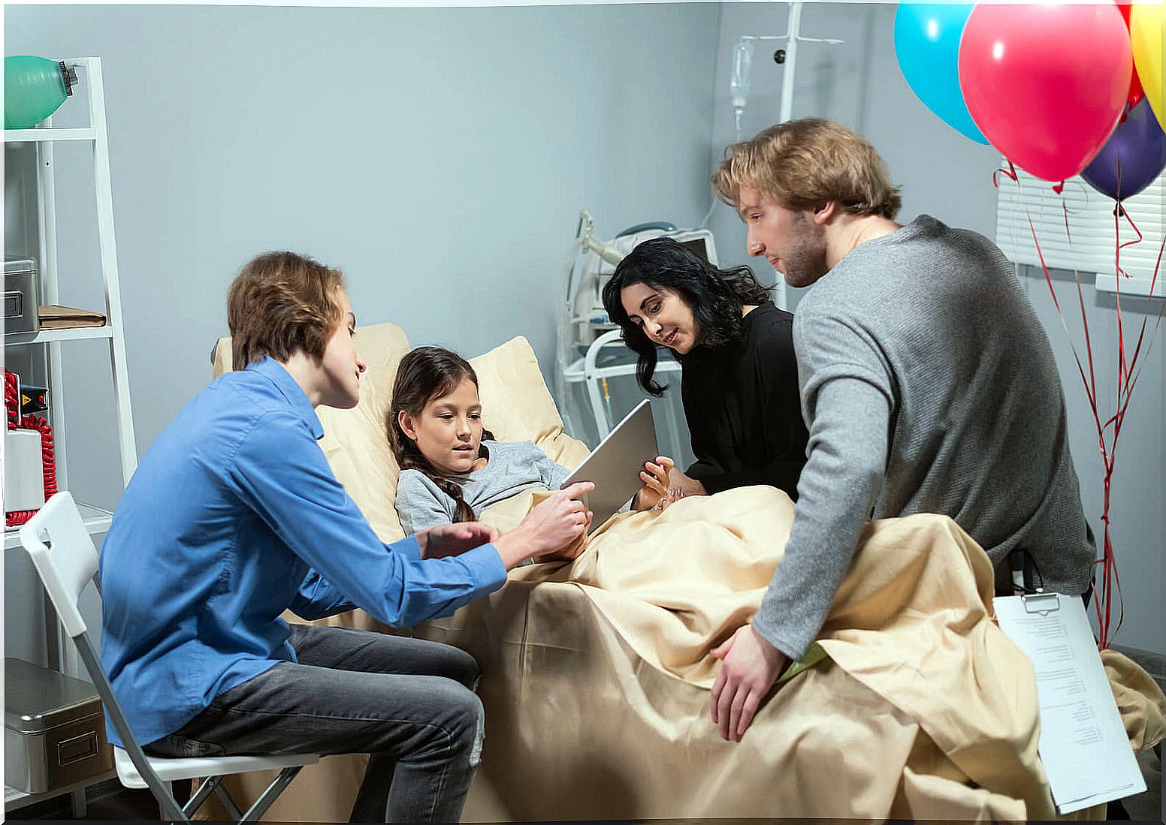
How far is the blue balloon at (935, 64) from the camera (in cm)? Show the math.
Edge pixels: (950, 2), (965, 137)
Actual size ≈ 22.1 cm
Size in the image = √((965 - 950)² + (137 - 2)²) = 136 px
Focal length ≈ 1090 px
Distance = focal length · actual size / size in the image = 1090 · 22.1 / 136 = 177.1 cm
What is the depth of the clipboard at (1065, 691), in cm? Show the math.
Edge pixels: (1036, 594), (1101, 804)
Actual size ≈ 29.8 cm
Size in the image = √((1101 - 1036)² + (804 - 594)²) = 220 px
Distance = focal length · actual size / size in the image = 1090 · 29.8 / 220 = 147.6 cm
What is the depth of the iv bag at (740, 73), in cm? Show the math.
Edge pixels: (744, 38), (738, 109)
Actual size ≈ 21.9 cm
Size in the image = √((744 - 738)² + (109 - 38)²) = 71 px
Distance = focal length · actual size / size in the image = 1090 · 21.9 / 71 = 336.2 cm
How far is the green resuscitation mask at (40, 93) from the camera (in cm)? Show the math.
Edge pixels: (33, 55), (33, 128)
Actual size ≈ 12.9 cm
Size in the image = 128 - 55 = 73 px
Distance = focal length · actual size / size in the image = 1090 · 12.9 / 73 = 192.6 cm
